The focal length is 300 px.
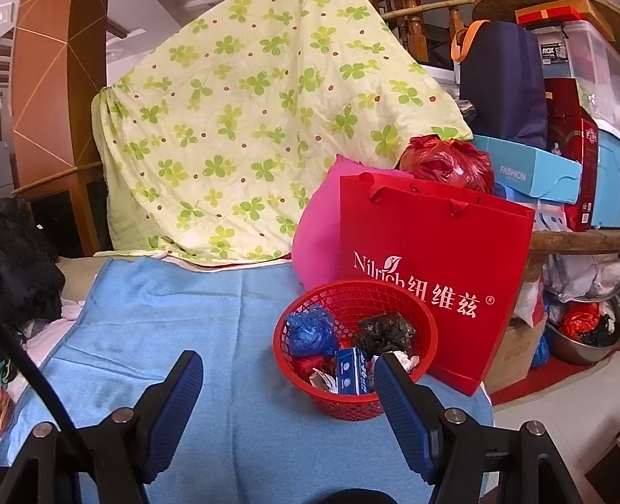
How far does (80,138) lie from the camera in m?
0.95

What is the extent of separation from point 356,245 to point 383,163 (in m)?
0.36

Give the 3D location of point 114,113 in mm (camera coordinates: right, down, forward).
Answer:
(-849, -642, 1036)

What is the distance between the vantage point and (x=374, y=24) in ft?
2.82

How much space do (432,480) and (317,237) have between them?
0.67 meters

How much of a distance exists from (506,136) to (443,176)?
0.28m

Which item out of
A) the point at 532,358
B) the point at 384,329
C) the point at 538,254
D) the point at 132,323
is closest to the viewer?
the point at 384,329

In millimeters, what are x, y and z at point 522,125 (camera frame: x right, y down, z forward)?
(547, -328, 578)

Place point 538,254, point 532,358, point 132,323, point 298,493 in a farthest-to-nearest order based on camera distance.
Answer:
1. point 532,358
2. point 132,323
3. point 538,254
4. point 298,493

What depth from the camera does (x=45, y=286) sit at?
662 millimetres

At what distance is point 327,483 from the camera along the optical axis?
32.0cm

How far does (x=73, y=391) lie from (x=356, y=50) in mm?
1241

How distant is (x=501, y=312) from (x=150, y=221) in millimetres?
1296

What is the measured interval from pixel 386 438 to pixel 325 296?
259 mm

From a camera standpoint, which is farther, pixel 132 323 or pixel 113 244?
pixel 113 244

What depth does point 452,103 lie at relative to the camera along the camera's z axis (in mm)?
678

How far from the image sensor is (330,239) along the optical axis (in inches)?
26.67

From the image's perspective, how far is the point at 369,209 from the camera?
0.49 meters

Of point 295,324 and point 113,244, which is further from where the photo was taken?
point 113,244

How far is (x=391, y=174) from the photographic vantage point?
0.62 metres

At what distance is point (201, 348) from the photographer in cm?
59.7

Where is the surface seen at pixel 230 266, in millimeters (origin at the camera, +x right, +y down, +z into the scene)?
(-276, 50, 1031)
